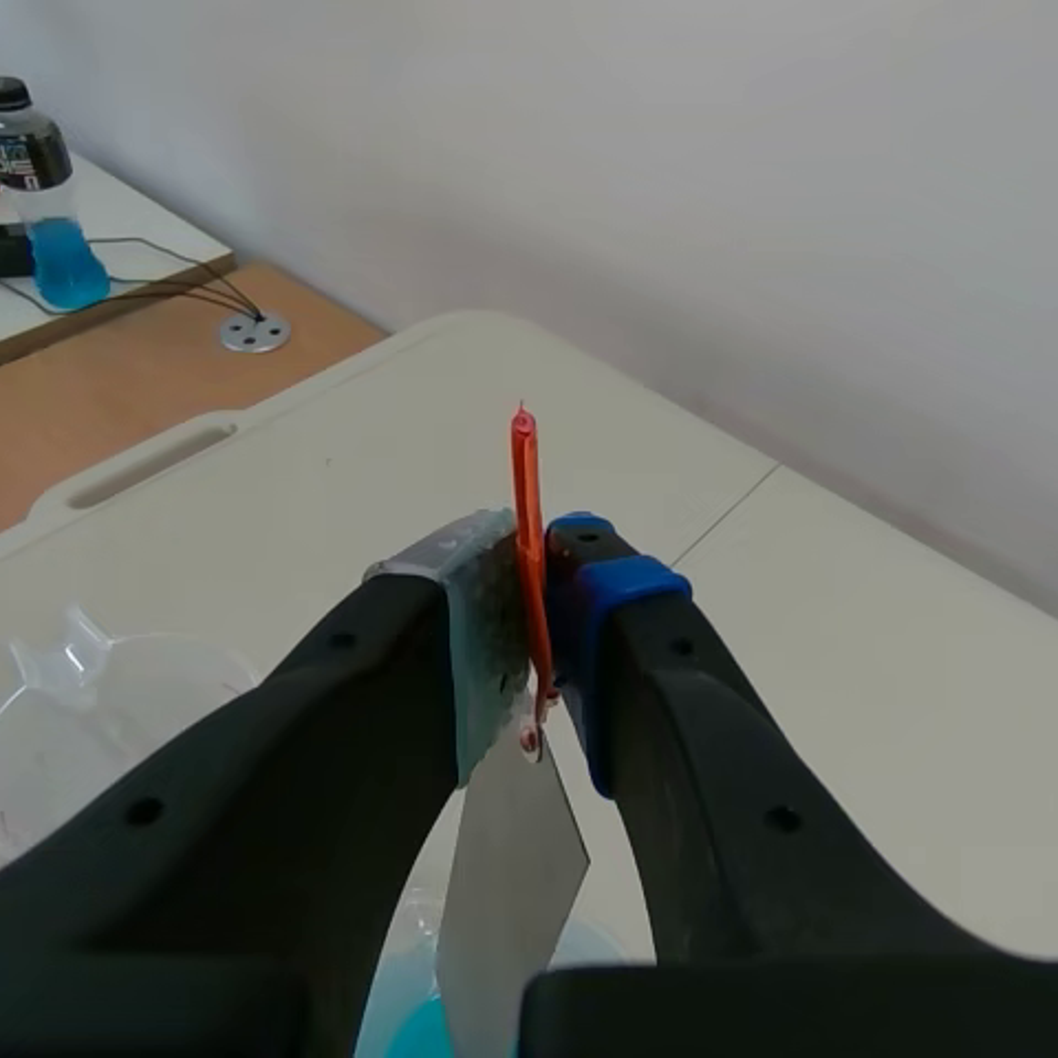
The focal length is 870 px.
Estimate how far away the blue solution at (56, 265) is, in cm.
87.0
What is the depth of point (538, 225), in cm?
75.8
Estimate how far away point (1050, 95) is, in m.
0.48
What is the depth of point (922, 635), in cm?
47.5
